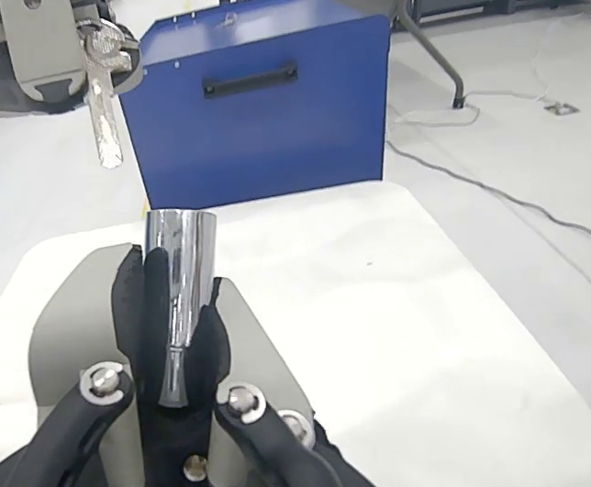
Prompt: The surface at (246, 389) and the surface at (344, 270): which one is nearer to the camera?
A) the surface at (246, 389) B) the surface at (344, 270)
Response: A)

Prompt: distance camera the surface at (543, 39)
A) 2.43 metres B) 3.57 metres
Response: B)

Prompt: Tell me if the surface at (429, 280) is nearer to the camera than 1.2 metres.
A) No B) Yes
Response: B)

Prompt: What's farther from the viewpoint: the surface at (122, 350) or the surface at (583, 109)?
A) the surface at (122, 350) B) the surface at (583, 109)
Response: B)

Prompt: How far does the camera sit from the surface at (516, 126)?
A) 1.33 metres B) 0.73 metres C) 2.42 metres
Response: C)

